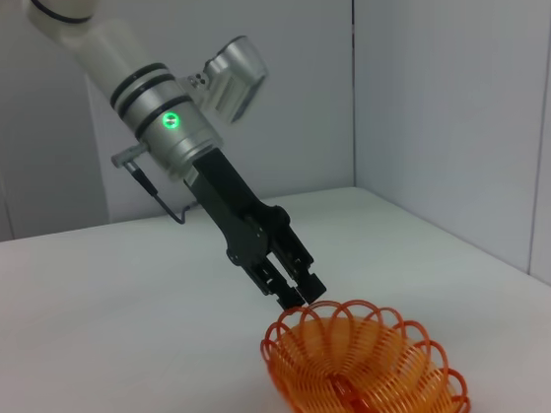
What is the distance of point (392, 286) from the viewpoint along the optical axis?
24.62 inches

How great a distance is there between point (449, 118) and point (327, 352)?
1.174 feet

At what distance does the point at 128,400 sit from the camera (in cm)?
46.6

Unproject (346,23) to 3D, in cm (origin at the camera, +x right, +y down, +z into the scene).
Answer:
(10.5, -27.3, 88.8)

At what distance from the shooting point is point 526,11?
568 millimetres

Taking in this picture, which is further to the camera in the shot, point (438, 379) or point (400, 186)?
point (400, 186)

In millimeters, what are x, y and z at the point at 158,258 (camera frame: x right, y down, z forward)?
(-143, 64, 730)

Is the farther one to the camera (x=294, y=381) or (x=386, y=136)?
(x=386, y=136)

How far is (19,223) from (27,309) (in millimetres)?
528

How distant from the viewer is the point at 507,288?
0.61 metres

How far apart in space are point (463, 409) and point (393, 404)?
0.212ft

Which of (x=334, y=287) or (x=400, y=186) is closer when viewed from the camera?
(x=334, y=287)

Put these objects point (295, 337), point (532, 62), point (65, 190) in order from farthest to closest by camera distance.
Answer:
point (65, 190)
point (532, 62)
point (295, 337)

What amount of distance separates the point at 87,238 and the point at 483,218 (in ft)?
1.67

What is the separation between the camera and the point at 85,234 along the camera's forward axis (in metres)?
0.83

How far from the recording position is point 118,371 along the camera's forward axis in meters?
0.51

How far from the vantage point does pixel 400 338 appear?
1.518 ft

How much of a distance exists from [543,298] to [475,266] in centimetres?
8.8

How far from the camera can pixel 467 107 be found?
0.68 metres

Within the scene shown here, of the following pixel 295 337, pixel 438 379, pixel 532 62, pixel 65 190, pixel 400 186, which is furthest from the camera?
pixel 65 190

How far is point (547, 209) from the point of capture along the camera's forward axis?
0.59m

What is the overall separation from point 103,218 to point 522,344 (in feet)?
2.75

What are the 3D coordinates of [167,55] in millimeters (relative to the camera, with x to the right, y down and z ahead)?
(-149, -208, 828)
